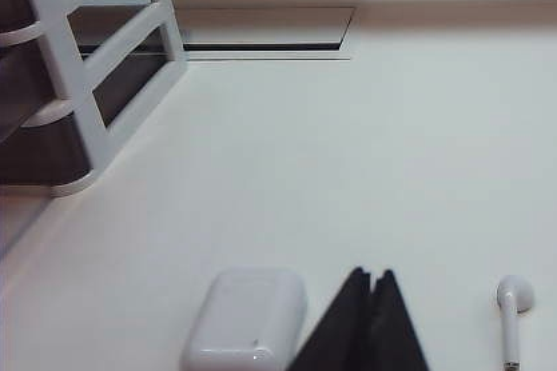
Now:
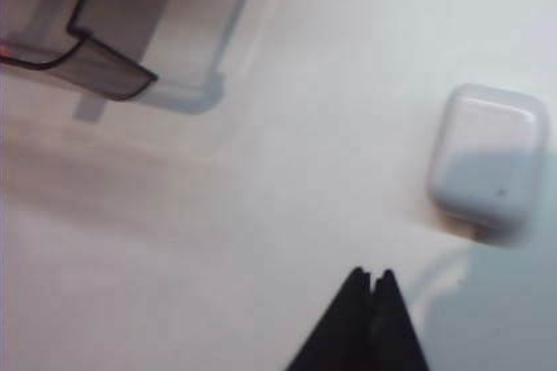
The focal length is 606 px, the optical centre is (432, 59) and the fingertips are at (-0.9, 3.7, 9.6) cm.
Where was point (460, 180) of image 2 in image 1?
[214, 340]
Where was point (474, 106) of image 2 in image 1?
[233, 279]
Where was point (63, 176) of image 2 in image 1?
out of view
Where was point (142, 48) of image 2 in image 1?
out of view
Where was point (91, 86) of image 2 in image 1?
out of view
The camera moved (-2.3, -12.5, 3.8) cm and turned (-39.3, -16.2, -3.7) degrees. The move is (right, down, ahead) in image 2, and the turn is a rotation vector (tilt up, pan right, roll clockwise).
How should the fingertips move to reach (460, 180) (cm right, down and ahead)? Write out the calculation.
Match in image 1: (214, 340)
Lens distortion: small
Without the rotation = (214, 340) rotated by (39.3, 16.2, 3.7) degrees = (404, -110)
Shift in y = -110 - 180 = -290 px
Pixels from centre = -110 - 59 = -169 px
Depth = (focal length × move down - pixels from centre × move ahead) / shift = (606 × (-12.5) - (-169) × 3.8) / (-290) = (-7575 - (-642.2)) / (-290) = -6932.8 / (-290) = 23.9 cm
Right of the camera = (x - centre x) × depth / focal length = (460 - 432) × 23.9 / 606 = 1.1 cm
Down from the camera = (y - centre y) × depth / focal length = (180 - 59) × 23.9 / 606 = 4.8 cm
From the fingertips = (right, down, depth) - fingertips = (1.1, 4.8, 23.9) - (-0.9, 3.7, 9.6) = (2.0, 1.1, 14.3) cm
Would the fingertips close on that exact spot? no
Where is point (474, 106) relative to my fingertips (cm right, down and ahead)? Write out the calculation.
Match in image 1: (233, 279)
Lens distortion: small
Without the rotation = (233, 279) rotated by (39.3, 16.2, 3.7) degrees = (418, -164)
Shift in y = -164 - 106 = -270 px
Pixels from centre = -164 - 59 = -223 px
Depth = (focal length × move down - pixels from centre × move ahead) / shift = (606 × (-12.5) - (-223) × 3.8) / (-270) = (-7575 - (-847.4)) / (-270) = -6727.6 / (-270) = 24.9 cm
Right of the camera = (x - centre x) × depth / focal length = (474 - 432) × 24.9 / 606 = 1.7 cm
Down from the camera = (y - centre y) × depth / focal length = (106 - 59) × 24.9 / 606 = 1.9 cm
From the fingertips = (right, down, depth) - fingertips = (1.7, 1.9, 24.9) - (-0.9, 3.7, 9.6) = (2.6, -1.8, 15.3) cm
Would the fingertips close on that exact spot? no
